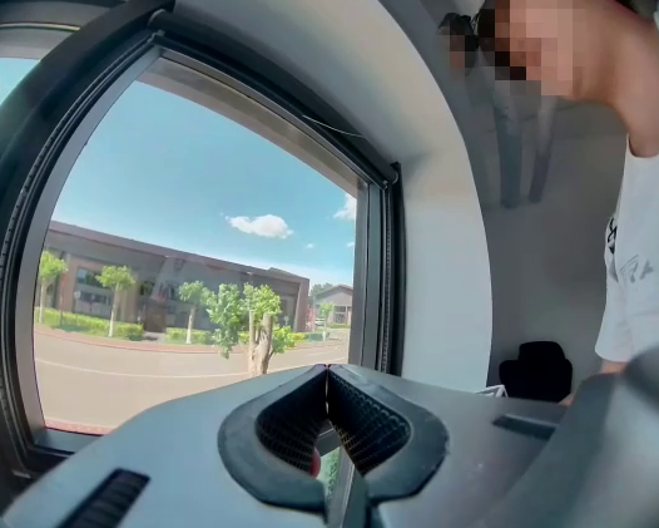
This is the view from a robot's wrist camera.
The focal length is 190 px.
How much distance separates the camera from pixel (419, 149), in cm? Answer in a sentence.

Pixel (419, 149) is at a depth of 62.7 cm.

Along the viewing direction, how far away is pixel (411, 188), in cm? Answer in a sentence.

From the lens, pixel (411, 188) is about 65.8 cm away.

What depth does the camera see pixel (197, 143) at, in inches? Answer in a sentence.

Pixel (197, 143) sits 12.0 in from the camera.

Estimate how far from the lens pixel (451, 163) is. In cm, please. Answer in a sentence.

In camera coordinates, pixel (451, 163) has a depth of 56.5 cm.

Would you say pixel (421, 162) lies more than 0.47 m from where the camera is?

yes

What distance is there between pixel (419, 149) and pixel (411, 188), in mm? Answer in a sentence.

The distance from pixel (419, 149) to pixel (411, 188) is 158 mm.

